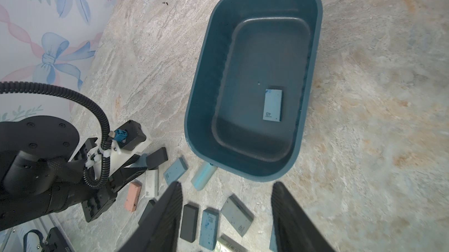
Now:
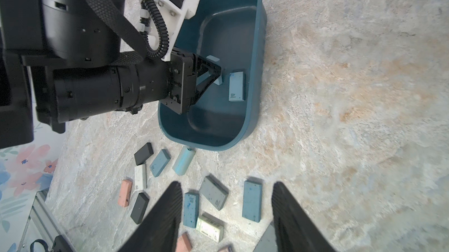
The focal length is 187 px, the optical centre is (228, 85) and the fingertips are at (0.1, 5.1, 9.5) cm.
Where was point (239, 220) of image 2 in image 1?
[264, 251]
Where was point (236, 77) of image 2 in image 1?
[273, 95]
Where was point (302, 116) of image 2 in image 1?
[348, 151]
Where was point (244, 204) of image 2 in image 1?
[271, 234]
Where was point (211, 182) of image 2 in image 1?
[235, 204]
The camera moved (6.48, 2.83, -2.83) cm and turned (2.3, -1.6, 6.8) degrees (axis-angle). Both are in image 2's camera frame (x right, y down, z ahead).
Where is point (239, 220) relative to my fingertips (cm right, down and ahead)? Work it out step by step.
In image 1: (264, 251)
Lens distortion: small
With the camera's turn undone = (264, 251) rotated by (-2.3, 1.6, -6.8) degrees = (292, 260)
Disparity in x = 292 - 239 = 53 px
Pixels from centre = 292 - 228 = 64 px
Depth = (focal length * move right - pixels from centre * move ahead) / disparity = (187 * 6.48 - 64 * (-2.83)) / 53 = (1211.76 - (-181.12)) / 53 = 1392.88 / 53 = 26.3 cm
Right of the camera ~ 1.6 cm
Down from the camera ~ 17.8 cm
Offset = (right, down, depth) - fingertips = (1.6, 17.8, 26.3) - (0.1, 5.1, 9.5) = (1.5, 12.7, 16.8) cm
Between the fingers? no
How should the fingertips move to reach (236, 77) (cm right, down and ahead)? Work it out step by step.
In image 1: (273, 95)
Lens distortion: small
With the camera's turn undone = (273, 95) rotated by (-2.3, 1.6, -6.8) degrees = (280, 97)
Disparity in x = 280 - 236 = 44 px
Pixels from centre = 280 - 228 = 52 px
Depth = (focal length * move right - pixels from centre * move ahead) / disparity = (187 * 6.48 - 52 * (-2.83)) / 44 = (1211.76 - (-147.16)) / 44 = 1358.92 / 44 = 30.9 cm
Right of the camera = (x - centre x) * depth / focal length = (236 - 228) * 30.9 / 187 = 1.3 cm
Down from the camera = (y - centre y) * depth / focal length = (77 - 85) * 30.9 / 187 = -1.3 cm
Offset = (right, down, depth) - fingertips = (1.3, -1.3, 30.9) - (0.1, 5.1, 9.5) = (1.2, -6.4, 21.4) cm
Between the fingers? no
